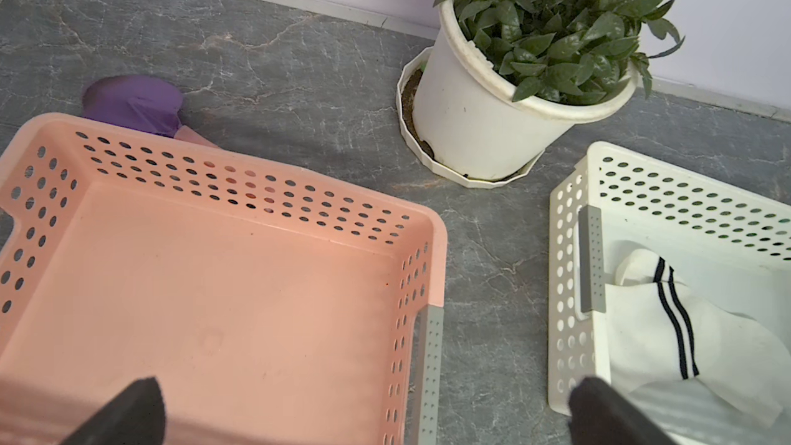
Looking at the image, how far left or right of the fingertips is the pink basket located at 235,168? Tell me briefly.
Probably 4 inches to the left.
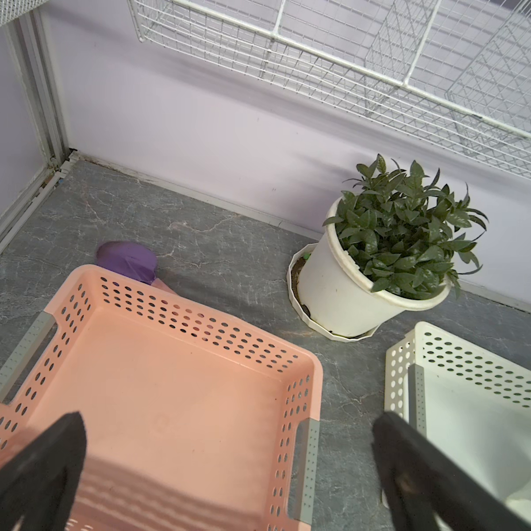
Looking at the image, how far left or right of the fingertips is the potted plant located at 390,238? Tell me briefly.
Probably 8 inches to the right.
